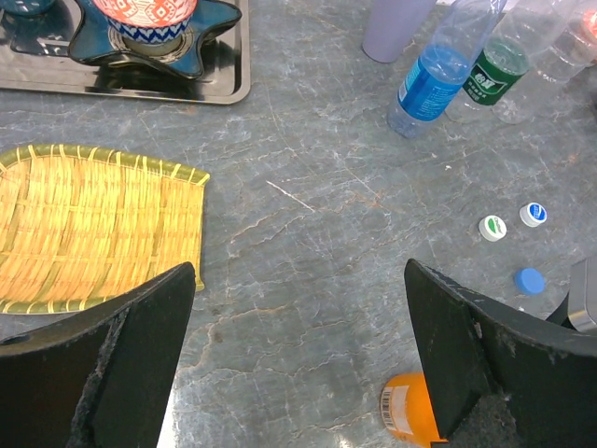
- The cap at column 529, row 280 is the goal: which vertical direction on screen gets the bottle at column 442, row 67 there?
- down
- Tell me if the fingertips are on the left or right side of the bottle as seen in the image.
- left
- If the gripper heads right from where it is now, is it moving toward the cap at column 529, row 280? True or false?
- true
